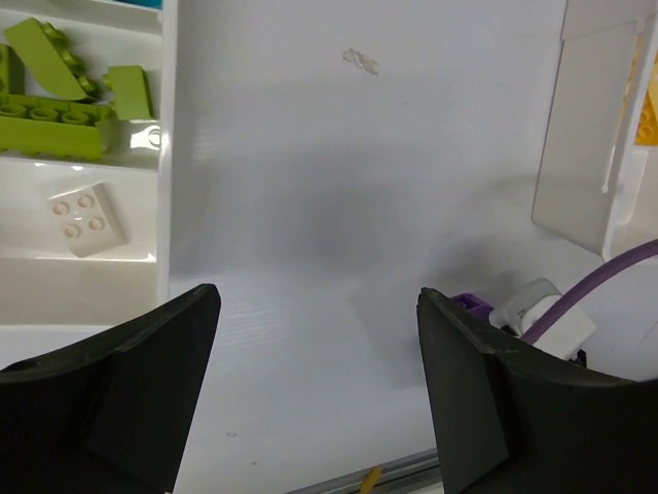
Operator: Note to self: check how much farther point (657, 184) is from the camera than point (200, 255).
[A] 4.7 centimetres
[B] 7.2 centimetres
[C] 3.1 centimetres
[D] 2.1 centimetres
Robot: B
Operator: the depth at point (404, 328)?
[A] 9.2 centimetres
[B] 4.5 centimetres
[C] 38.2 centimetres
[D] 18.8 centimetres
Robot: C
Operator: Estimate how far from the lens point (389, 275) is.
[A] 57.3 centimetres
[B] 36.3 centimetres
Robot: B
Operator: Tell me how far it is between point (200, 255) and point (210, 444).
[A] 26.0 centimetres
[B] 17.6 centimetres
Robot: B
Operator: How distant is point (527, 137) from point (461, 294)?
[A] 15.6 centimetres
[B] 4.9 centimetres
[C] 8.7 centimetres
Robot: A
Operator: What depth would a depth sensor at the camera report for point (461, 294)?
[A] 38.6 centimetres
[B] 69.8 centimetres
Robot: A
